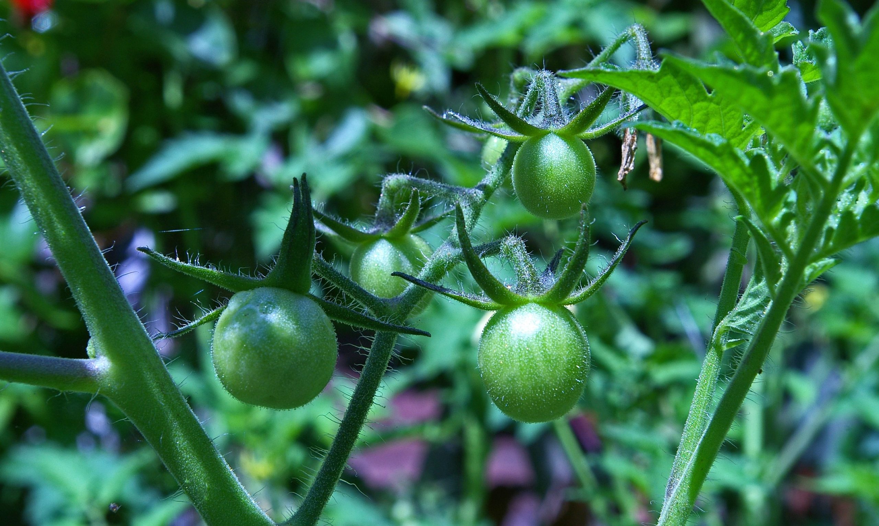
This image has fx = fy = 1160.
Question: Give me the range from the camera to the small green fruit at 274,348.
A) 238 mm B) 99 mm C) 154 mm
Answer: C)

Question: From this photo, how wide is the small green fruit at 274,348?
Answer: 17 mm

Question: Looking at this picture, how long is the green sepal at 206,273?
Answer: 18 mm

